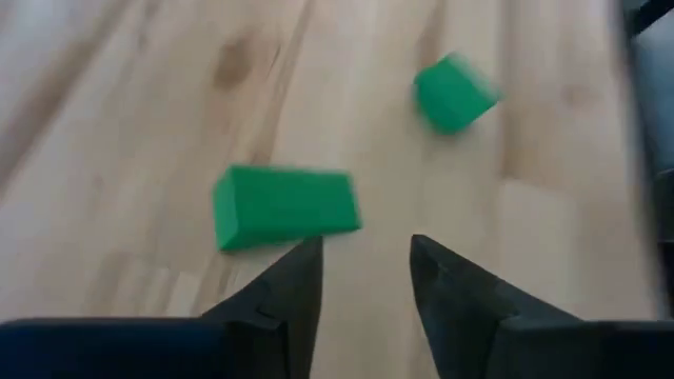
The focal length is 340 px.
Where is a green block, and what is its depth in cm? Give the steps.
Position in the image: (279, 204)
Opposite edges: (214, 210), (352, 190)
Size in the image = sqrt((352 - 214)**2 + (210 - 190)**2) = 139 px
Actual size ~ 6.7 cm
Distance from the camera = focal length * actual size / size in the image = 340 * 6.7 / 139 = 16.4 cm
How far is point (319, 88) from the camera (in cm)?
19.6
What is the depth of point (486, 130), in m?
0.211
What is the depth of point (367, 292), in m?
0.159
